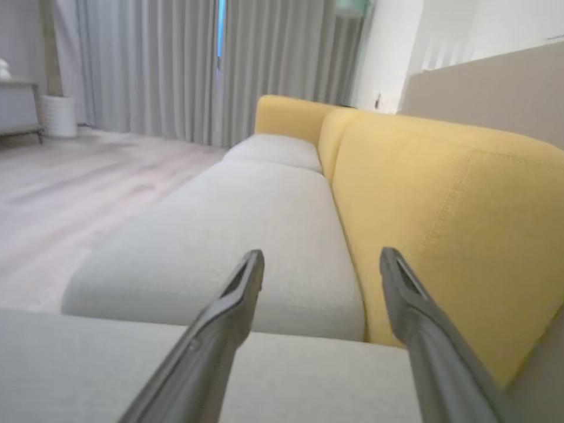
The camera sees the point at [24, 92] at a depth of 2.40 m.
Of the two, the point at [159, 107] and the point at [10, 175], the farther is the point at [159, 107].
Comparing the point at [241, 240] and the point at [513, 298], the more distant object is the point at [241, 240].
A string stretched from the point at [159, 107] to the point at [24, 92] would measure 1.27 m.
In this image, the depth of the point at [60, 242] is roughly 1.25 m.
